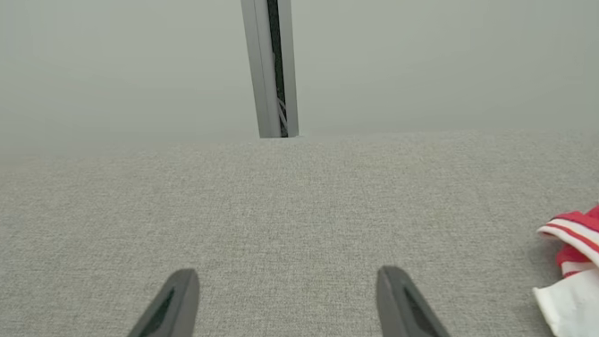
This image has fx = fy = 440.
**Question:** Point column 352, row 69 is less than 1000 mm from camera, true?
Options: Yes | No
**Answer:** Yes

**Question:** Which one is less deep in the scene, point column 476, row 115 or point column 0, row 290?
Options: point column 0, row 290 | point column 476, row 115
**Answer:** point column 0, row 290

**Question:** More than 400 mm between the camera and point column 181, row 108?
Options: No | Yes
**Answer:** Yes

